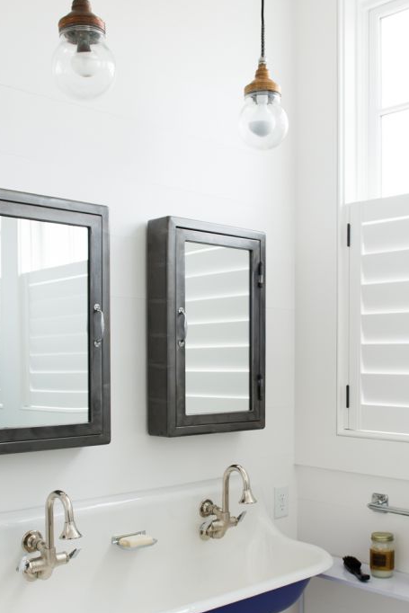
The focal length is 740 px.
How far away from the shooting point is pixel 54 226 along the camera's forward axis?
1.94 m

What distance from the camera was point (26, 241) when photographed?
188 centimetres

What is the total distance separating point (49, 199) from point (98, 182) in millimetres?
269

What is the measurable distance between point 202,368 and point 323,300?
596 mm

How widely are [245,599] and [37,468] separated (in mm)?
650

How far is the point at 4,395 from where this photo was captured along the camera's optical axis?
1.81 m

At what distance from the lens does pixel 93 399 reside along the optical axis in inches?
77.9

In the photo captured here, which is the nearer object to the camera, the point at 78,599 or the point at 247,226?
the point at 78,599

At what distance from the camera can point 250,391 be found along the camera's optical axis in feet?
7.82

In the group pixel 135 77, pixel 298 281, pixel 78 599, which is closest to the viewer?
pixel 78 599

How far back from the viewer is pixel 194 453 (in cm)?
234

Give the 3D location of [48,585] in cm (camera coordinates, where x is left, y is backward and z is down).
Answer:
(40, -188, 72)

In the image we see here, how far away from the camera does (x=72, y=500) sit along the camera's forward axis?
202 cm

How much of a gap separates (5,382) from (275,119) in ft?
3.08

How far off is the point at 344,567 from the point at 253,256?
105 cm

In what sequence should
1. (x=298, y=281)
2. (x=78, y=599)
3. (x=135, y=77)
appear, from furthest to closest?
(x=298, y=281) > (x=135, y=77) > (x=78, y=599)

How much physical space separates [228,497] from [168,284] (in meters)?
0.69

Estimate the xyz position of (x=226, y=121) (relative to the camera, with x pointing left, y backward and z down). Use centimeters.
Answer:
(-8, -252, -60)

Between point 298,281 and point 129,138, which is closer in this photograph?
point 129,138

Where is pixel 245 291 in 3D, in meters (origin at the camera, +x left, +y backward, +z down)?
(-0.13, -2.40, -0.05)

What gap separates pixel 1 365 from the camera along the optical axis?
181 cm

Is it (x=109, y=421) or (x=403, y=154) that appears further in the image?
(x=403, y=154)

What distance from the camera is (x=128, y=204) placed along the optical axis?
87.7 inches
